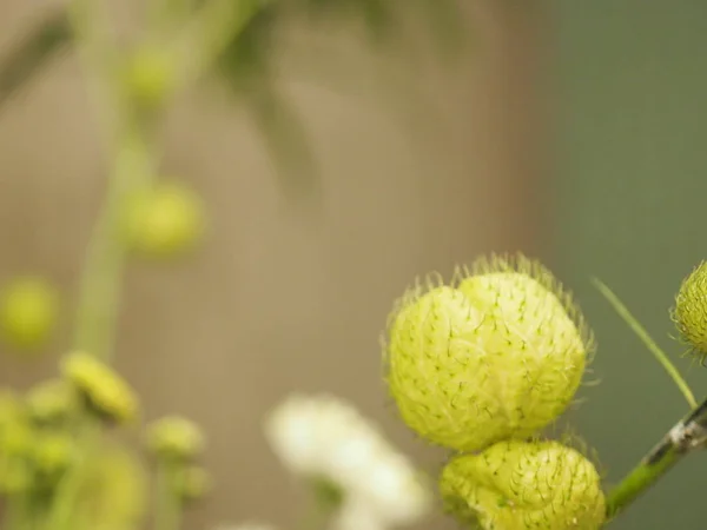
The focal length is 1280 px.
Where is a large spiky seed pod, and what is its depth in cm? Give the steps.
Position in the image: (484, 353)
Edge pixels: (395, 398), (576, 309)
Span in the image = sqrt((576 - 395)^2 + (398 - 309)^2) = 202 px
Actual span ≈ 5.8 cm
Distance from the camera = focal length * actual span / span in the image = 1280 * 5.8 / 202 = 36.8 cm
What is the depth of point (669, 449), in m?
0.36
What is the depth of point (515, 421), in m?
0.37
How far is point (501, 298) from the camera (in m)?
0.37
